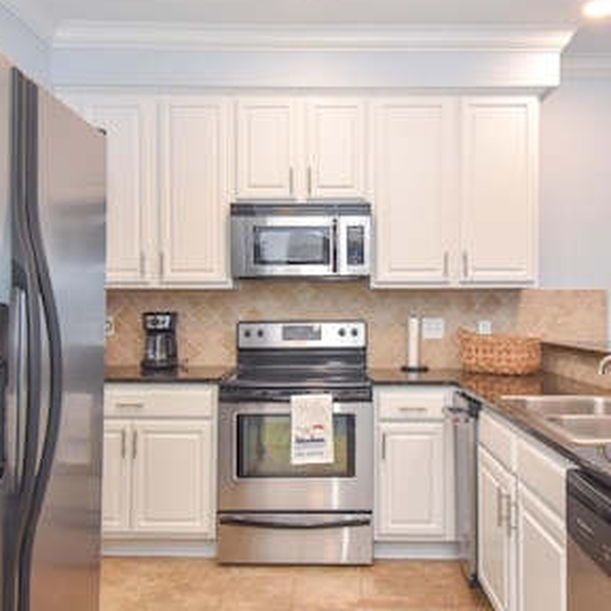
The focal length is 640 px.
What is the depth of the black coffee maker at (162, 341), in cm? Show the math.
Edges: (159, 311), (159, 371)
Physical span: about 32.6 cm
Span in the image = 371 - 311 = 60 px
Depth = focal length * physical span / span in the image = 640 * 32.6 / 60 = 347.7 cm
